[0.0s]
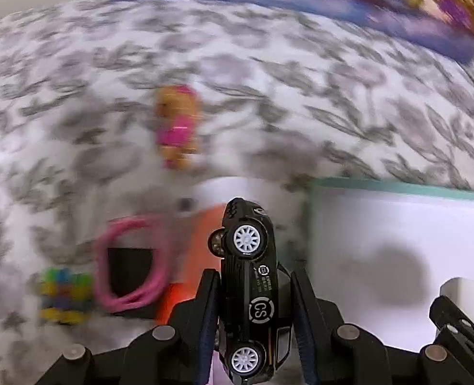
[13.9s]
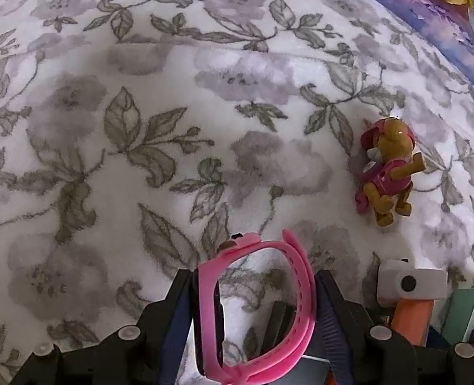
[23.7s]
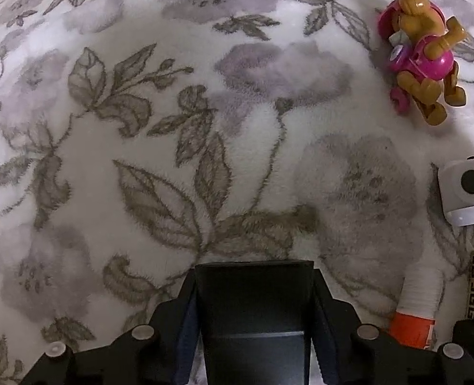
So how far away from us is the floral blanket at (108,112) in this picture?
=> Approx. 14.6 centimeters
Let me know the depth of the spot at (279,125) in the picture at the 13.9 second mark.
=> Approx. 21.0 centimeters
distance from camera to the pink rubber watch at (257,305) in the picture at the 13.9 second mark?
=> Approx. 17.1 centimeters
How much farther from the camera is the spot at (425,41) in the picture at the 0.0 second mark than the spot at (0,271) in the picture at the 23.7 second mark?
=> 21.1 centimeters
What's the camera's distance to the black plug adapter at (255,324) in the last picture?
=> Approx. 9.7 centimeters
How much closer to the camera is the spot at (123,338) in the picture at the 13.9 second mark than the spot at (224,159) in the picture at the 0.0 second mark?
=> 18.8 centimeters
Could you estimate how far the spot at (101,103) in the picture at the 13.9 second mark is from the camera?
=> Approx. 19.0 centimeters
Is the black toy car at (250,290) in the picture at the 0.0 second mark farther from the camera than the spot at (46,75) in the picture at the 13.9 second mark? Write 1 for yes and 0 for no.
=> 0
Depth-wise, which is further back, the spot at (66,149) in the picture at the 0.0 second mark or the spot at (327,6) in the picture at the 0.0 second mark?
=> The spot at (327,6) in the picture at the 0.0 second mark
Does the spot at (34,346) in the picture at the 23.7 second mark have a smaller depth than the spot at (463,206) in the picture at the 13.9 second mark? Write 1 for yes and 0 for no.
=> 1
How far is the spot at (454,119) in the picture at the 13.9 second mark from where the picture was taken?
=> Approx. 25.5 centimeters
